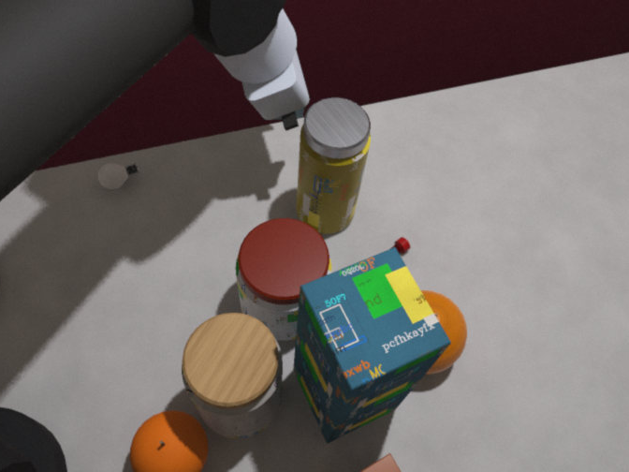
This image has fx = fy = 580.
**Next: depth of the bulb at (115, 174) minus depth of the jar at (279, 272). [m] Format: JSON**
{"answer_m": 0.128}

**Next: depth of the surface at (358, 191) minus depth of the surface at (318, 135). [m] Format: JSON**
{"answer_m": 0.076}

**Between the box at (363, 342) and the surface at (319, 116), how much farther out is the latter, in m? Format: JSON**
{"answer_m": 0.145}

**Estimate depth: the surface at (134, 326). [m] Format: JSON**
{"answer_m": 0.557}

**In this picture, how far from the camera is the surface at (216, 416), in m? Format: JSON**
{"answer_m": 0.430}

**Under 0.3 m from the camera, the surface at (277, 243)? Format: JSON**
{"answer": false}

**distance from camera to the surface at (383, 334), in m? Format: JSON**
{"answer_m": 0.359}

